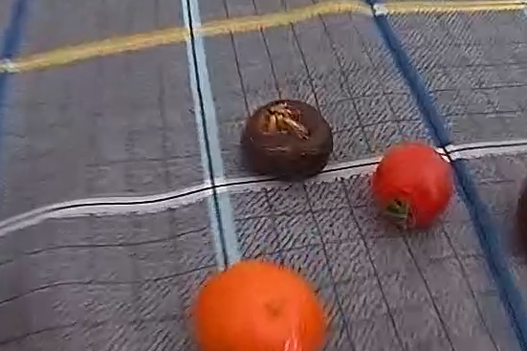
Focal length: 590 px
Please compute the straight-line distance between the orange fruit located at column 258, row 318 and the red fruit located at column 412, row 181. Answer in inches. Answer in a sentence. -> The vector from the orange fruit located at column 258, row 318 to the red fruit located at column 412, row 181 has a length of 3.2 in.
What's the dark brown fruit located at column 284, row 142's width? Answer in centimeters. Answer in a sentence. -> Edge to edge, the dark brown fruit located at column 284, row 142 spans 3.6 cm.
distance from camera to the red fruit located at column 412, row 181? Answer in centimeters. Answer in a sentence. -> The red fruit located at column 412, row 181 appears at a camera distance of 20.8 cm.
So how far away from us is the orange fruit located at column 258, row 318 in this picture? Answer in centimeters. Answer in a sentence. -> The orange fruit located at column 258, row 318 is at a depth of 17.2 cm.
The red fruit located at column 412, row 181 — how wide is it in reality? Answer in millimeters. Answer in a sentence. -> To fit around the red fruit located at column 412, row 181, the fingers should spread 31 mm.
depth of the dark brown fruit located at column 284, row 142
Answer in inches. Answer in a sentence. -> The camera sees the dark brown fruit located at column 284, row 142 at a depth of 9.0 in.
